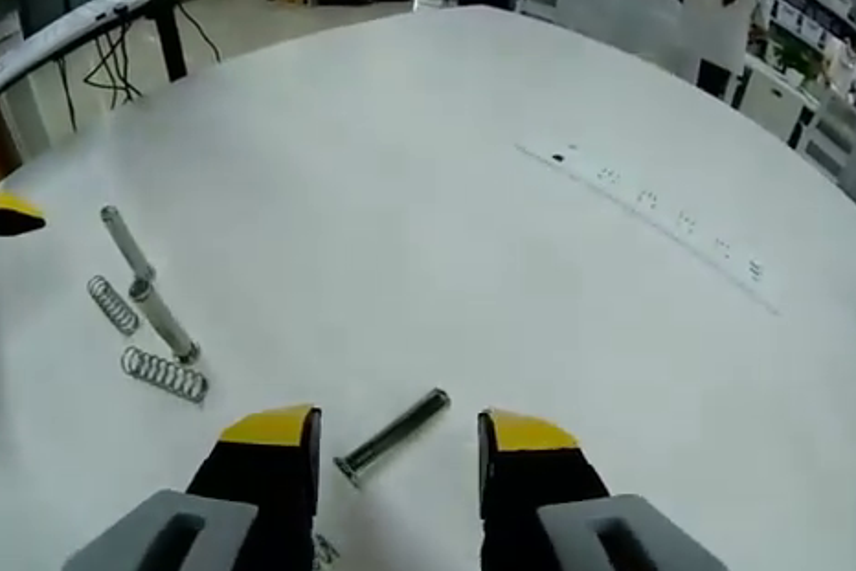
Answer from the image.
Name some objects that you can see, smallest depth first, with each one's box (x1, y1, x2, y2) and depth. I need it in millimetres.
1. metal bolt: [129, 279, 200, 365]; 145 mm
2. metal bolt: [334, 387, 450, 488]; 160 mm
3. metal spring: [121, 347, 208, 404]; 175 mm
4. metal bolt: [101, 206, 154, 283]; 182 mm
5. metal spring: [86, 275, 140, 336]; 201 mm

